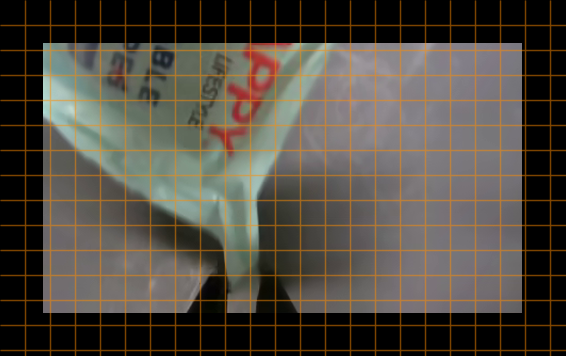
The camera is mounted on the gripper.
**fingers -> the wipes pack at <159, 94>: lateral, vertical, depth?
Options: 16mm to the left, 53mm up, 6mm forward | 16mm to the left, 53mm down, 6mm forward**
16mm to the left, 53mm up, 6mm forward

